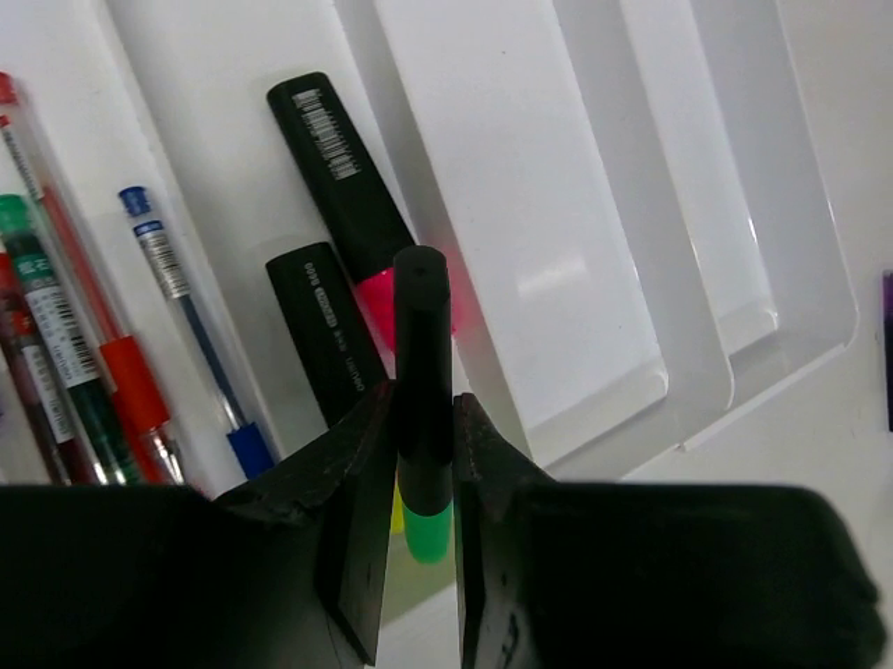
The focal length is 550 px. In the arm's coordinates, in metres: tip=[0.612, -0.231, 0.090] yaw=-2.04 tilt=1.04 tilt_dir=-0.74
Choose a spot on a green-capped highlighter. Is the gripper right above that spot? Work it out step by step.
Green-capped highlighter: at (423, 347)
Spot straight below the gripper: (362, 397)
Error right in the image ≈ -0.013 m (as if seen from straight overhead; perspective puts the point's pixel right of the landing spot)
Error up in the image ≈ 0.012 m
Image right, in the arm's axes = (cos(yaw), sin(yaw)) = (cos(-2.04), sin(-2.04)) = (-0.452, -0.892)
Image up, in the arm's axes = (-sin(yaw), cos(yaw)) = (0.892, -0.452)
Move = error right * image right + error up * image up = -0.013 * (-0.452, -0.892) + 0.012 * (0.892, -0.452) = (0.017, 0.006) m
Target = tip + move = (0.612, -0.231) + (0.017, 0.006) = (0.629, -0.225) m
Distance to move = sqrt(0.017^2 + 0.006^2) = 0.018 m
Lined up (within 0.02 m)? 0.018 < 0.02, so yes
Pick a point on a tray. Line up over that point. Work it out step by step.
Tray: at (558, 280)
Spot straight below the gripper: (362, 397)
Error right in the image ≈ 0.088 m
Error up in the image ≈ 0.052 m
Image right, in the arm's axes = (cos(yaw), sin(yaw)) = (cos(-2.04), sin(-2.04)) = (-0.452, -0.892)
Image up, in the arm's axes = (-sin(yaw), cos(yaw)) = (0.892, -0.452)
Move = error right * image right + error up * image up = 0.088 * (-0.452, -0.892) + 0.052 * (0.892, -0.452) = (0.007, -0.102) m
Target = tip + move = (0.612, -0.231) + (0.007, -0.102) = (0.619, -0.333) m
Distance to move = sqrt(0.007^2 + (-0.102)^2) = 0.102 m
Lined up to begin with (within 0.02 m)? 0.102 >= 0.02, so no
